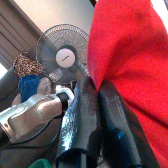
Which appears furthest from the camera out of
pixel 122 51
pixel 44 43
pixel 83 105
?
pixel 44 43

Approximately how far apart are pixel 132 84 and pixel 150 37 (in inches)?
1.34

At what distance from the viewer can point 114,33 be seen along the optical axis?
80 mm

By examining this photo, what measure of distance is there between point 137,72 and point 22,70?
1.569m

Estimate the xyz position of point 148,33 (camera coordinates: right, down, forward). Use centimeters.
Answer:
(4.3, -3.4, 9.1)

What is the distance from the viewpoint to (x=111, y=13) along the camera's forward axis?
0.264ft

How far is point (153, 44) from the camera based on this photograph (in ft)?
0.319

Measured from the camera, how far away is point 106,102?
2.57 inches

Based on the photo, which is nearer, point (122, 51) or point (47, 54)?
point (122, 51)

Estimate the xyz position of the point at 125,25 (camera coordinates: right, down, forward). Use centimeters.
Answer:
(2.5, -3.5, 8.3)

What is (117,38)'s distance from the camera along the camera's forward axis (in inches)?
3.15

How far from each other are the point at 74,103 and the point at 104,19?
0.051 m

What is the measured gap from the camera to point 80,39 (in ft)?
2.694

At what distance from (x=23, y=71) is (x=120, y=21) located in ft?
5.164

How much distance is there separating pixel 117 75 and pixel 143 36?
0.100 ft

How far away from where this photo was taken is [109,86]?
0.073 meters

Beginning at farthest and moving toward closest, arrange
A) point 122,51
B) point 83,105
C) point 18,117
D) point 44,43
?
point 44,43
point 18,117
point 122,51
point 83,105

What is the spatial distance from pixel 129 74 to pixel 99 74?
35mm

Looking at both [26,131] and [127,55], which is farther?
[26,131]

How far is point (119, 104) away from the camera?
6.2 cm

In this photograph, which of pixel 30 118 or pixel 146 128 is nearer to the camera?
pixel 146 128

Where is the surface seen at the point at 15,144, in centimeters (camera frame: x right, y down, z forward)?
(-16.3, 14.4, 34.1)

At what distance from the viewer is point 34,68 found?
1.545 meters
